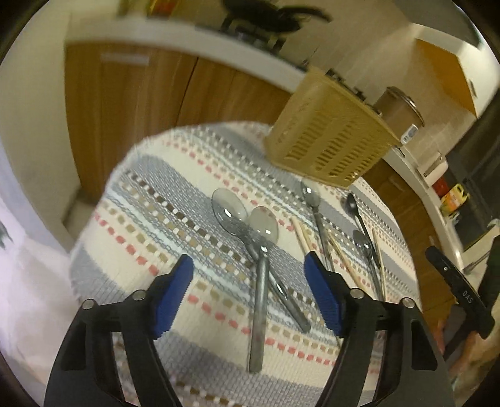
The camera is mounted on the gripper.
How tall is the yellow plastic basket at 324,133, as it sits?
Its top is 0.148 m up.
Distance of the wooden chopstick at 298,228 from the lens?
About 0.241 m from the camera.
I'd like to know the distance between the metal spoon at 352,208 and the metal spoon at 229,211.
Around 0.234 m.
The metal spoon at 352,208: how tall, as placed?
Its top is 0.016 m up.
